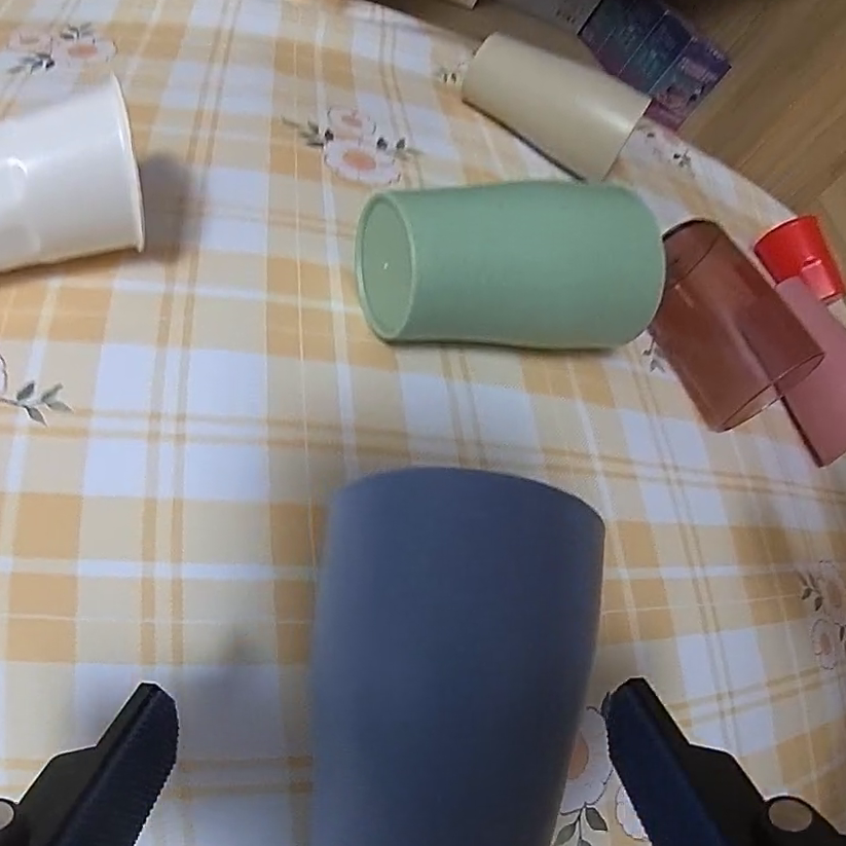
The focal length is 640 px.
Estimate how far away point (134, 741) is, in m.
0.093
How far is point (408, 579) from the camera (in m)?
0.119
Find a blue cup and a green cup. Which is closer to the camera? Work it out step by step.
Blue cup: at (457, 581), depth ≈ 11.6 cm
Green cup: at (521, 261), depth ≈ 19.8 cm
Depths: 11.6 < 19.8
Answer: blue cup
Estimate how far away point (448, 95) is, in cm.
33.7
